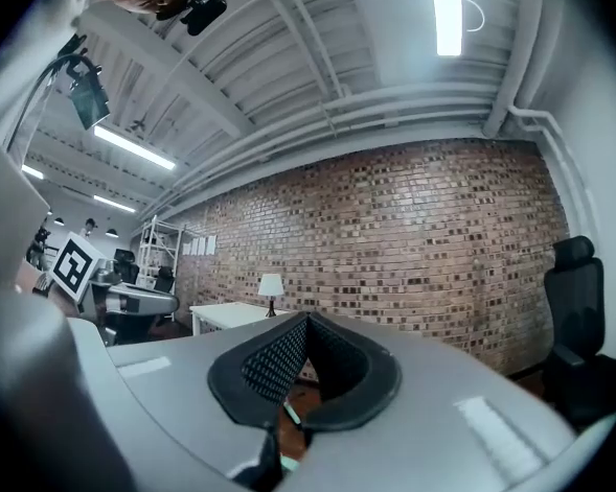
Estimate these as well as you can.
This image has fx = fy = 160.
Query: What's the camera's distance to the spot at (371, 166)? Roughly is fine.
Result: 5 feet.
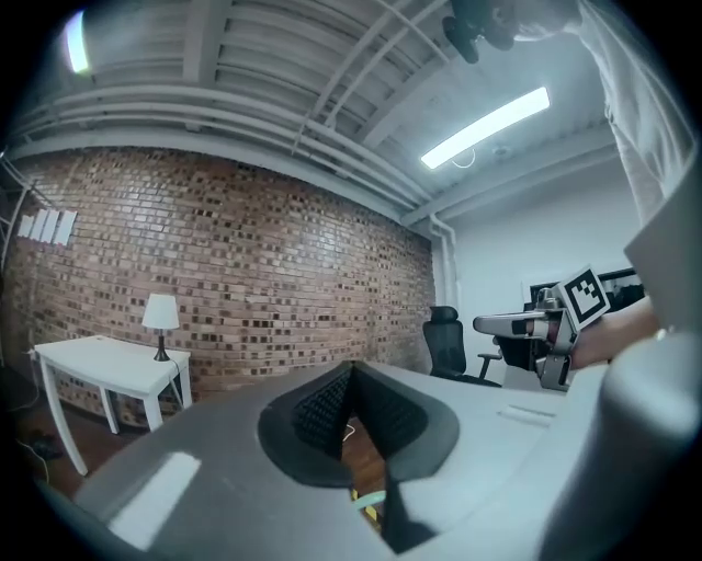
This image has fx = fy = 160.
Query: What's the camera's distance to the spot at (280, 310)? Roughly is fine.
Result: 4 feet.
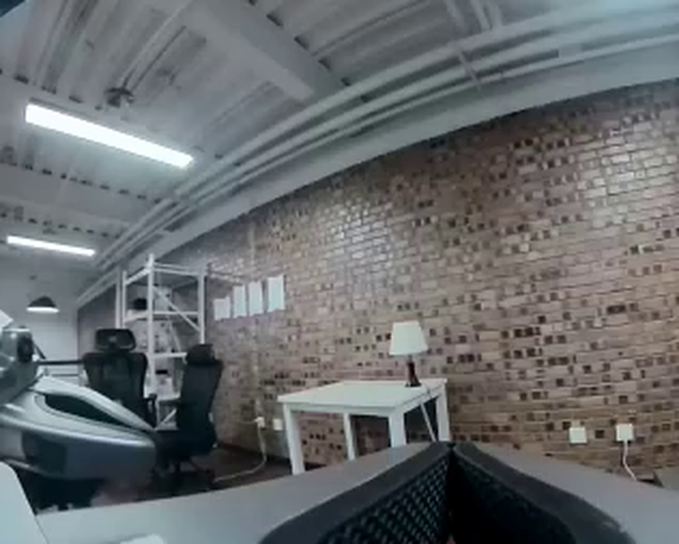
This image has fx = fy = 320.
Query: What's the camera's distance to the spot at (218, 450)? Roughly is fine.
Result: 10 feet.
